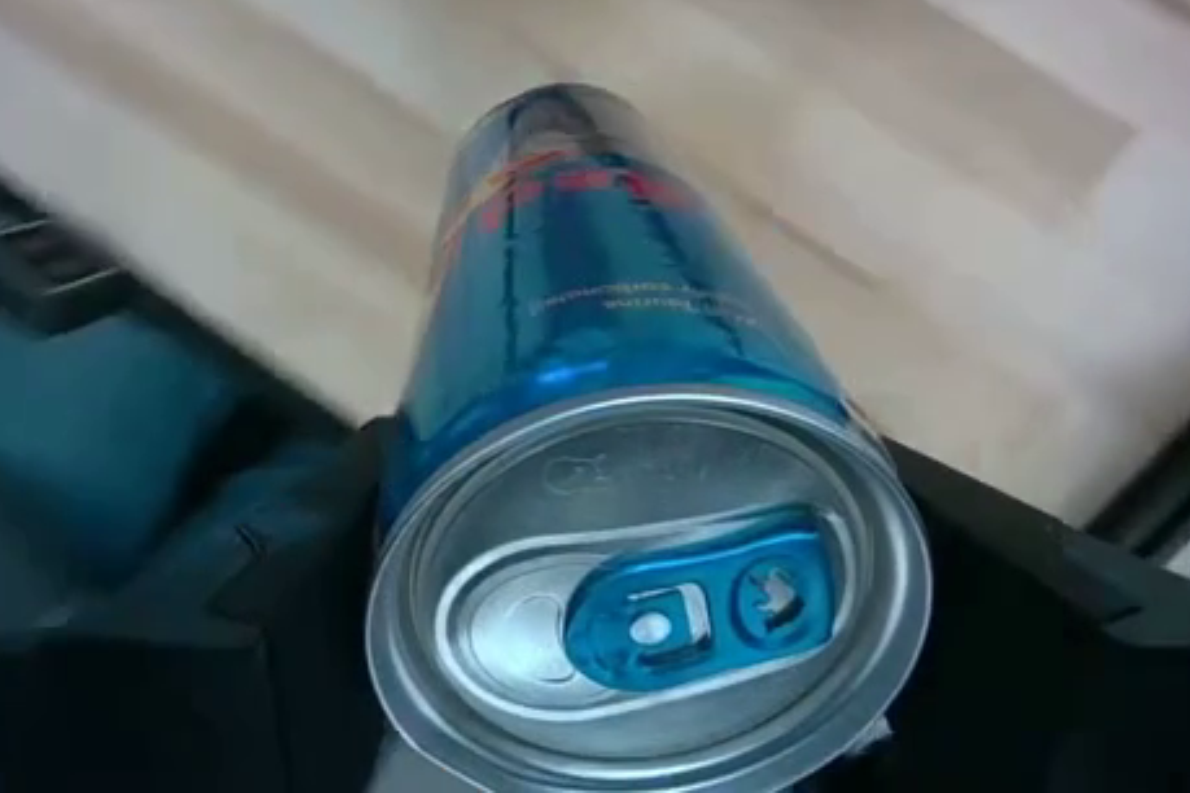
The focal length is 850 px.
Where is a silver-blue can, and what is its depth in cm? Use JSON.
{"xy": [649, 599], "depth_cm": 7.5}
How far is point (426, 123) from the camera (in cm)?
35.3
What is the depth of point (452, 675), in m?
0.077
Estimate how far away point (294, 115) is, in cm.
36.4
